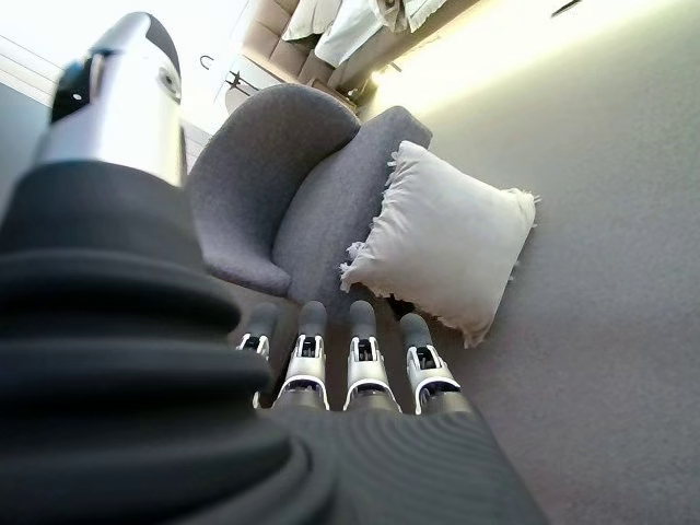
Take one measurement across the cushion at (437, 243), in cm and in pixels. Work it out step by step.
Actual size ~ 33.7 cm
Opposite edges: (375, 216), (512, 276)
Size in pixels = sqrt((512 - 375)**2 + (276 - 216)**2) = 150 px
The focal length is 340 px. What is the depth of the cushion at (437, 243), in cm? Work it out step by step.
Distance from the camera = focal length * actual size / size in pixels = 340 * 33.7 / 150 = 76.4 cm
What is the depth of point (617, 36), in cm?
88.3
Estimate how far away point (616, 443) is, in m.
0.548
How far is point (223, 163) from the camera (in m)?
1.305
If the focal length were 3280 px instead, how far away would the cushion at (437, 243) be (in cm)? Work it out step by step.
Distance from the camera = focal length * actual size / size in pixels = 3280 * 33.7 / 150 = 736.9 cm
